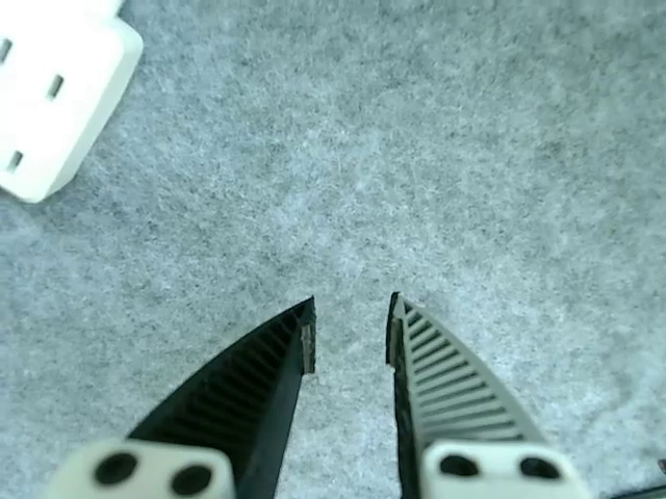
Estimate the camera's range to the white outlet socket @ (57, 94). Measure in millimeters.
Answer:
Roughly 108 mm.
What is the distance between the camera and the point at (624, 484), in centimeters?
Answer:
Its depth is about 18.4 cm.
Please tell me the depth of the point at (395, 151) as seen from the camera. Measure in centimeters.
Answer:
It's 13.0 cm away.
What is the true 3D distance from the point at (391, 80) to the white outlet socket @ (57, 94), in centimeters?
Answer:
My estimate is 8.0 cm.
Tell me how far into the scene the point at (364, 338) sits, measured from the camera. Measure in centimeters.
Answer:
15.5 cm.
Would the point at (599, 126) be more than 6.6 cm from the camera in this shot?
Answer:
Yep
